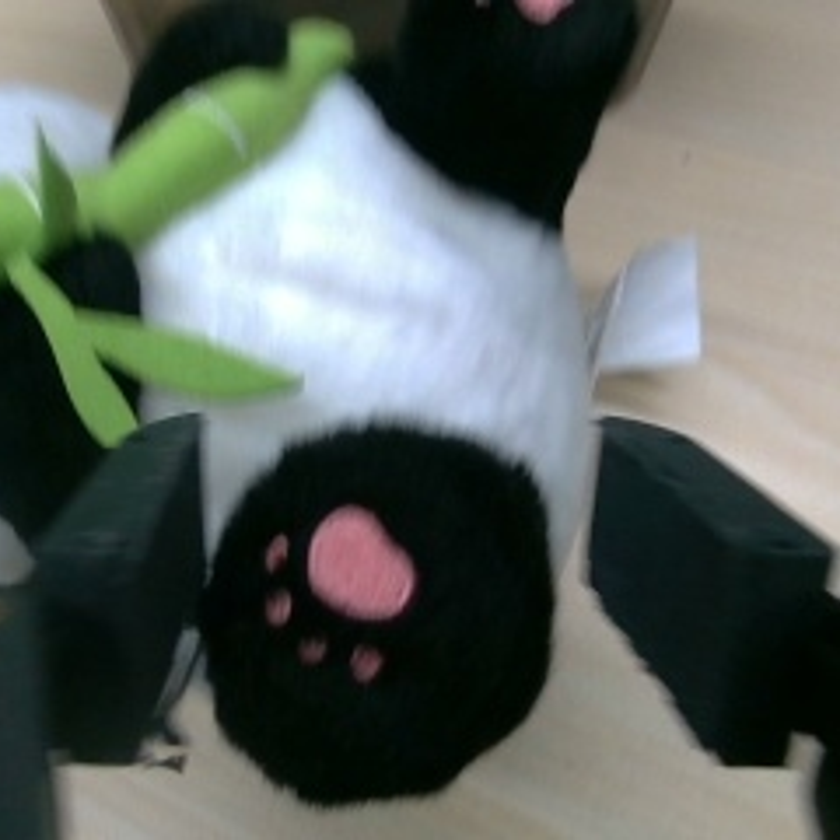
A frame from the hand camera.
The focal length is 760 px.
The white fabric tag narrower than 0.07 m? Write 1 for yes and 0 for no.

1

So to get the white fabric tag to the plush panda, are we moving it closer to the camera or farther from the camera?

closer

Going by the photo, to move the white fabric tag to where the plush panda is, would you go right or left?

left

